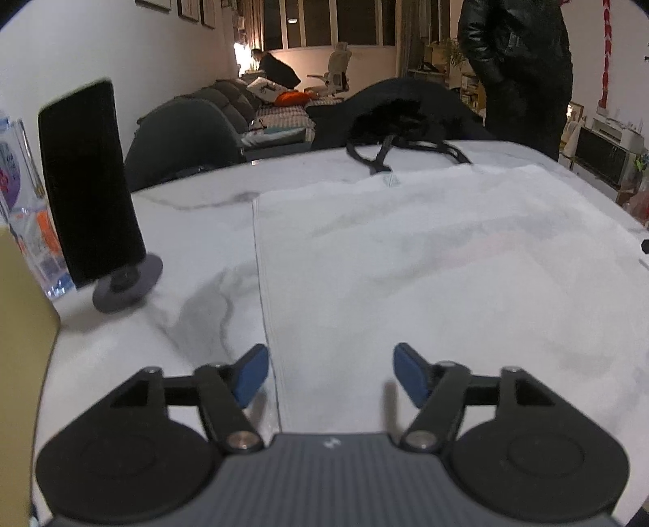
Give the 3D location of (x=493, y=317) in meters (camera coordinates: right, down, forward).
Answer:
(0.118, 0.028, 0.201)

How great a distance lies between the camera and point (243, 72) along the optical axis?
10.468 ft

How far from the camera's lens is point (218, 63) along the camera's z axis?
2375mm

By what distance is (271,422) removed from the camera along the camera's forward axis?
15.5 cm

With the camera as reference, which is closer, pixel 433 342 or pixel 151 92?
pixel 433 342

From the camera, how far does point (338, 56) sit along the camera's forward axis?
10.322ft

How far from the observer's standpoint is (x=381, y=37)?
375.2cm

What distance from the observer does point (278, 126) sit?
2.07 meters

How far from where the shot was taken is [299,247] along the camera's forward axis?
0.900ft

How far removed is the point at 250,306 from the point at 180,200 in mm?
254

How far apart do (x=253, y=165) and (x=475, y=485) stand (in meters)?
0.49

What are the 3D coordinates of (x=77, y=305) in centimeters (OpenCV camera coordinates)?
(-26.5, 2.7, 22.9)

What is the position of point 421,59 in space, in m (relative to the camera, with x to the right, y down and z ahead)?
(1.458, -3.651, 3.902)

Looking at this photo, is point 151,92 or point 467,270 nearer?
point 467,270

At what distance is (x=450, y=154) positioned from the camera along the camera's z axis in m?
0.44

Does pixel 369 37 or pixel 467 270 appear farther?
pixel 369 37

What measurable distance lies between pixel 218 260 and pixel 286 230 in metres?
0.07

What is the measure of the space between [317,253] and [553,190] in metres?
0.39

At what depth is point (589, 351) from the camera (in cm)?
16.4

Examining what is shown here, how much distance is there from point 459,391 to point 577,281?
0.806 ft

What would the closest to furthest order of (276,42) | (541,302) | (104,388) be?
1. (104,388)
2. (541,302)
3. (276,42)

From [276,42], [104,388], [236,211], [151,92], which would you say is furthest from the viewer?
[276,42]

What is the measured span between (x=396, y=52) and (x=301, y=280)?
17.400 feet
